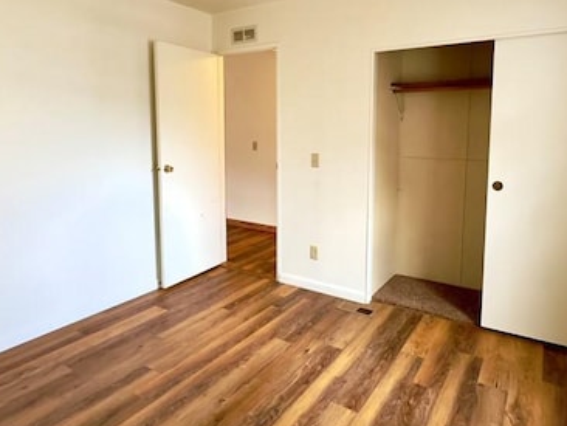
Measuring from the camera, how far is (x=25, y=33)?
237 cm

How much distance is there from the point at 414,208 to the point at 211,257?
1.89 m

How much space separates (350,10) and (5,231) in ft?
8.65

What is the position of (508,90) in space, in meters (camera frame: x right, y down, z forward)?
(1.35, -0.74, 2.33)

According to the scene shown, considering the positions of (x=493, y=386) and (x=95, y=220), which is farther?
(x=95, y=220)

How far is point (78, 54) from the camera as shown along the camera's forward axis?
2.64 metres

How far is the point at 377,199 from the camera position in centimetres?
309

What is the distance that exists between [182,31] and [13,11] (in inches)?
50.4

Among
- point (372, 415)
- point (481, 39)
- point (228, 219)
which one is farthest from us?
point (228, 219)

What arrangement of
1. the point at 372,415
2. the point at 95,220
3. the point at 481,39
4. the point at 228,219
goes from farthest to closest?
the point at 228,219
the point at 95,220
the point at 481,39
the point at 372,415

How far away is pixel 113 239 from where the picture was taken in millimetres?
3073

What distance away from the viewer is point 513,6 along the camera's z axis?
7.28 ft

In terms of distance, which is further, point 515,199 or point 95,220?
point 95,220

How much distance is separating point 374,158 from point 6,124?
234 centimetres

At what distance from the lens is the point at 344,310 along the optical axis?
3048 mm

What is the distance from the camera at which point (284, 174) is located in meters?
3.39

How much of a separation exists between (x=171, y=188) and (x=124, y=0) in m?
1.43

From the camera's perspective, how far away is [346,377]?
2.27 meters

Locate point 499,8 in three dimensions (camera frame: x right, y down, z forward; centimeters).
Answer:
(129, -122, 226)

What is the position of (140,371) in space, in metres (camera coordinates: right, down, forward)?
(-0.78, 0.85, 2.36)

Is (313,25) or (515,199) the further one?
(313,25)

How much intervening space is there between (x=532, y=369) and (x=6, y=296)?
3021 mm

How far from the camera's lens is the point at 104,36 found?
276cm
